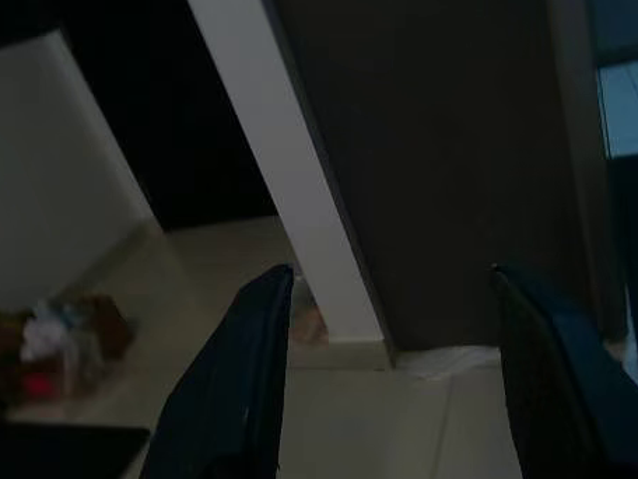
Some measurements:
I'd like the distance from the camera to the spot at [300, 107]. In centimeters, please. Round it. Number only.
106
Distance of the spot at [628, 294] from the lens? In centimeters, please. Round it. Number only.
124
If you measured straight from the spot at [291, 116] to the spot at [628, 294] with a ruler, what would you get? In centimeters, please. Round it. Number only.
83
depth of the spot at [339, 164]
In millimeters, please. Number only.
1121
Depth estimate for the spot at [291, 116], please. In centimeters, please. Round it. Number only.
108
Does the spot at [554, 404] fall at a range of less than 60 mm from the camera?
Nope
